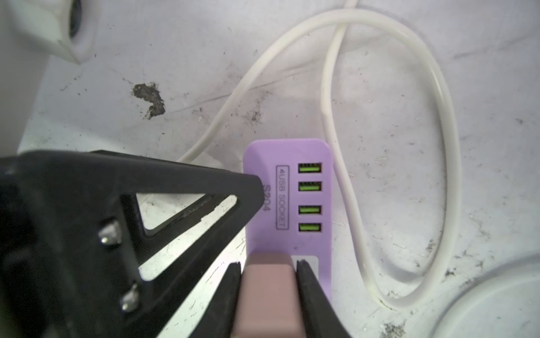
<question>If a ripple spread out evenly in all directions from the camera, which object would it pass second, the purple power strip or the pink plug?</question>
<answer>The purple power strip</answer>
<question>If the items were listed from top to bottom as they appear in the image, would the pink plug come before the purple power strip?</question>
<answer>No</answer>
